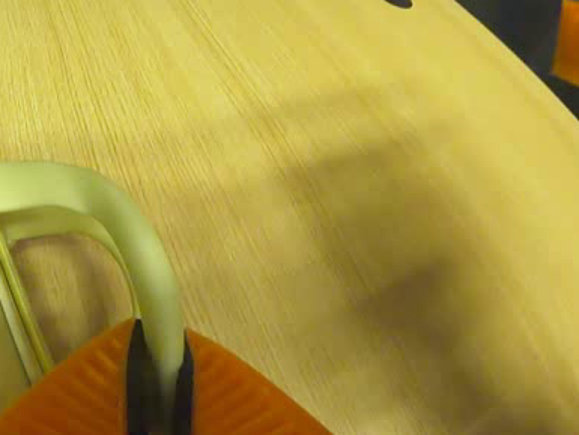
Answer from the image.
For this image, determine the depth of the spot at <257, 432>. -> It's roughly 10.2 centimeters from the lens.
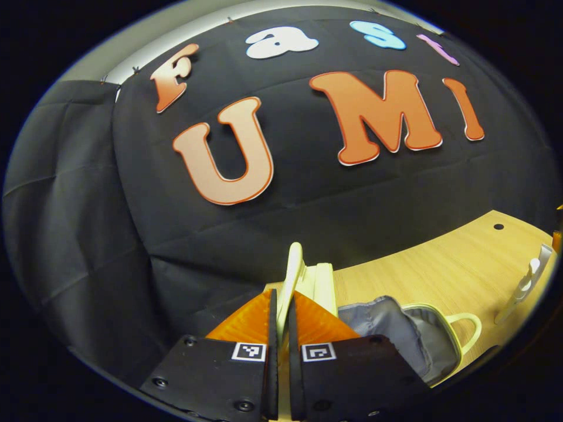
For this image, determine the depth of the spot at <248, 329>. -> It's roughly 7.9 centimeters from the lens.
